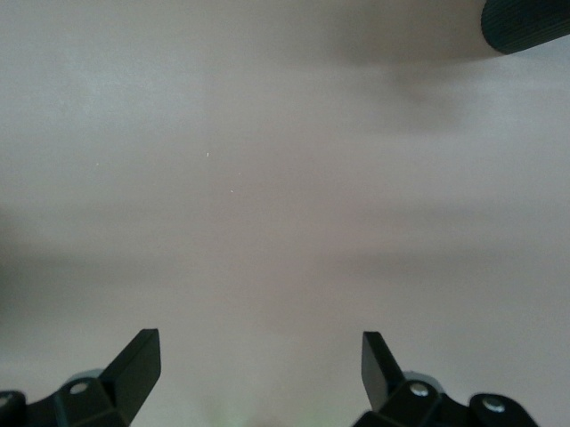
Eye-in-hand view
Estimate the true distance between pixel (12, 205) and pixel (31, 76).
Approximately 20.6 cm.
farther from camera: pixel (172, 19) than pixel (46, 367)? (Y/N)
N.
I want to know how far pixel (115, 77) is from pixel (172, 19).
Approximately 12.0 cm.
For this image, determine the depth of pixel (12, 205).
Approximately 54.7 cm.
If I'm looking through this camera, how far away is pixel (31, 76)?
Approximately 50.3 cm.
